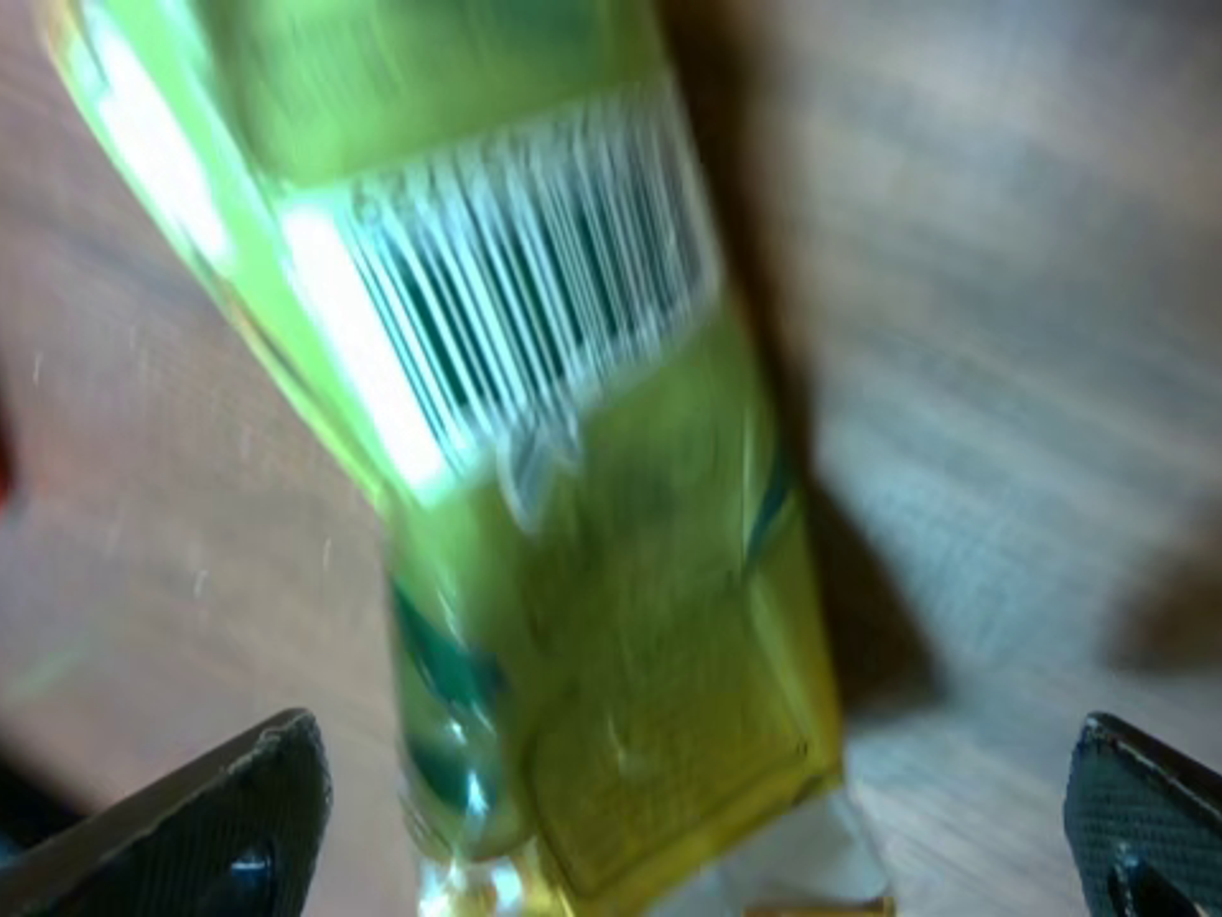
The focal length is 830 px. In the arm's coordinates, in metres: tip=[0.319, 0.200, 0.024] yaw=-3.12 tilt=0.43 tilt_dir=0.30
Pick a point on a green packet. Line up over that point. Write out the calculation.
Green packet: pixel (408, 161)
Spot straight below the gripper: (709, 725)
Offset right in the picture ≈ -0.028 m
Offset up in the picture ≈ 0.064 m
Picture right, in the arm's axes = (cos(yaw), sin(yaw)) = (cos(-3.12), sin(-3.12)) = (-1.000, -0.022)
Picture up, in the arm's axes = (-sin(yaw), cos(yaw)) = (0.022, -1.000)
Move = offset right × picture right + offset up × picture up = -0.028 × (-1.000, -0.022) + 0.064 × (0.022, -1.000) = (0.029, -0.063) m
Goal = tip + move = (0.319, 0.200) + (0.029, -0.063) = (0.348, 0.137) m
Distance to move = √(0.029² + (-0.063)²) = 0.069 m
Lined up before the move (within 0.02 m)? 0.069 ≥ 0.02, so no
